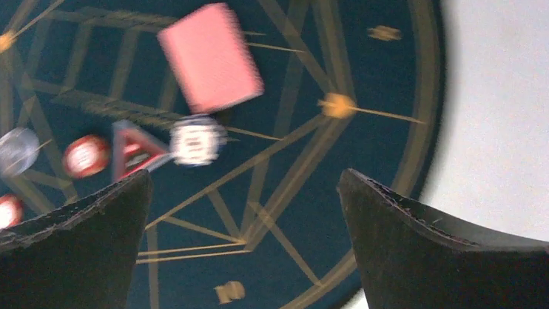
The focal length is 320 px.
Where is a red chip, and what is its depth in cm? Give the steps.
Position in the image: (86, 155)
Edges: (78, 139), (94, 173)
Size in pixels = sqrt((94 - 78)**2 + (173 - 139)**2) = 38 px
Real size ~ 4.1 cm
Depth = focal length * real size / size in pixels = 320 * 4.1 / 38 = 34.5 cm
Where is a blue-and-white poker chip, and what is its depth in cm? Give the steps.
Position in the image: (197, 134)
Edges: (197, 115), (197, 165)
Size in pixels = 165 - 115 = 50 px
Real size ~ 4.8 cm
Depth = focal length * real size / size in pixels = 320 * 4.8 / 50 = 30.7 cm
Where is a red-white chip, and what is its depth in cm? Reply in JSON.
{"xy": [4, 216], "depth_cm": 35.7}
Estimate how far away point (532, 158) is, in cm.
25.9
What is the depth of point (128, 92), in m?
0.348
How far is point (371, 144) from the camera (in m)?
0.284
